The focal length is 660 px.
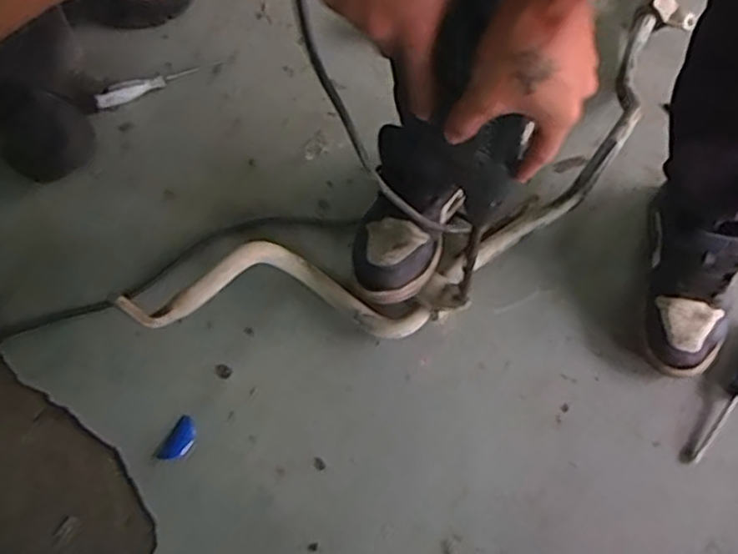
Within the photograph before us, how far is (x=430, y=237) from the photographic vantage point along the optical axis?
0.778 meters

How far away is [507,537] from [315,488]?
0.221 m

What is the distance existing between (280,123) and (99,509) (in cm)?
56.5

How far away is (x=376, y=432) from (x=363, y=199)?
1.032 feet

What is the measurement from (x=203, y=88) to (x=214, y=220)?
232 millimetres

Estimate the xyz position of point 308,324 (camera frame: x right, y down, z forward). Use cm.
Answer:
(-7.5, 5.9, 82.3)

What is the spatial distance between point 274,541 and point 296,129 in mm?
557

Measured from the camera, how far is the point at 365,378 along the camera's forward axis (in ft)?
2.620

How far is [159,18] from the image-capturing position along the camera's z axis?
3.398 ft

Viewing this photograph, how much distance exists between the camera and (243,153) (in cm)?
95.0

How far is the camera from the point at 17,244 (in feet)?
2.906

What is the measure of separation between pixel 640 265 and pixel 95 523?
2.405 ft

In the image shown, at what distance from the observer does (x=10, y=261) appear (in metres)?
0.875

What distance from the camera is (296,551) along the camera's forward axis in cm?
72.5

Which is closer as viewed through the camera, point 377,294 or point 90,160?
point 377,294

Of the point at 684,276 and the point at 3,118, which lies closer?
the point at 684,276

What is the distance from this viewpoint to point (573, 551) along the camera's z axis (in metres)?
0.721

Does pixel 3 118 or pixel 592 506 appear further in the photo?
pixel 3 118

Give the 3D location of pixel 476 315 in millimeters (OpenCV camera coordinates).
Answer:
(136, 49, 839)

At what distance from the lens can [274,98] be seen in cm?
98.6

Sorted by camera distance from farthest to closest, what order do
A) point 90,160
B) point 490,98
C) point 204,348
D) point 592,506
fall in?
point 90,160
point 204,348
point 592,506
point 490,98

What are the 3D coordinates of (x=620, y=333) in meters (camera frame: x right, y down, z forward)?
(0.315, 0.071, 0.828)

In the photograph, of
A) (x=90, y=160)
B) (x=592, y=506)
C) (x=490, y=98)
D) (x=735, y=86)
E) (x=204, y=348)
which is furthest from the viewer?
(x=90, y=160)
